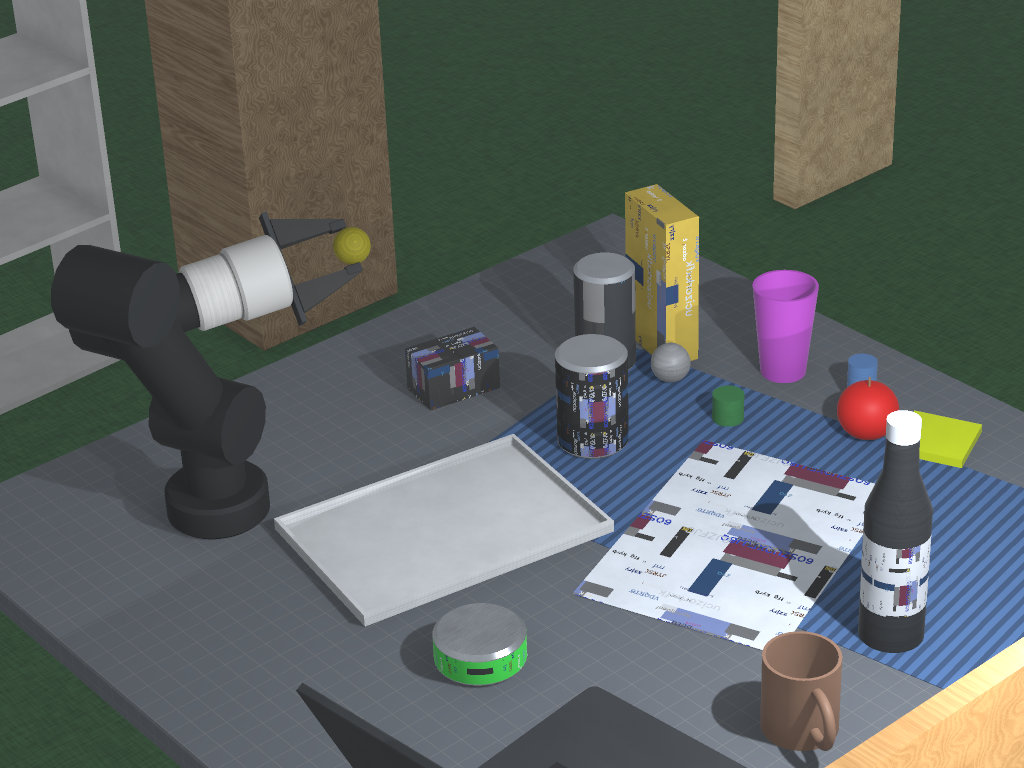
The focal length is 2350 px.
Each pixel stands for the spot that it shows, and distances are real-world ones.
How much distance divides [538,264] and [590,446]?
0.430m

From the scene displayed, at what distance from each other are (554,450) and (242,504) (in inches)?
13.23

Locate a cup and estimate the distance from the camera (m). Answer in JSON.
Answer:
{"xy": [784, 322], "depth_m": 2.480}

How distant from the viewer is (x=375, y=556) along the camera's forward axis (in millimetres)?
2275

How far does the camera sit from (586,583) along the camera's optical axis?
223.0 centimetres

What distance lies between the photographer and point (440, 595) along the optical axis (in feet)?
7.278

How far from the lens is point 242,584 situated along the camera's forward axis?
2250 mm

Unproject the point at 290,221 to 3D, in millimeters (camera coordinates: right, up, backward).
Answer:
(-232, 170, -2458)

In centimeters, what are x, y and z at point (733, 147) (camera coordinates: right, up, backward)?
(44.1, 47.1, -468.2)

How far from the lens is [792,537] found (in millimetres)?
2283

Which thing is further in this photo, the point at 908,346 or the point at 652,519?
the point at 908,346

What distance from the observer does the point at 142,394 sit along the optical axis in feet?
12.969

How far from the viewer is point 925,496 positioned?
2.059 metres

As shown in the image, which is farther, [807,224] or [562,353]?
[807,224]

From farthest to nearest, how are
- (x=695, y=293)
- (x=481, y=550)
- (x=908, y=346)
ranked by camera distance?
(x=908, y=346) → (x=695, y=293) → (x=481, y=550)

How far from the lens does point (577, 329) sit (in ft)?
8.327

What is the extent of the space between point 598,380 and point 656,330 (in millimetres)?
217

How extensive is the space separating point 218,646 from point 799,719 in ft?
1.787
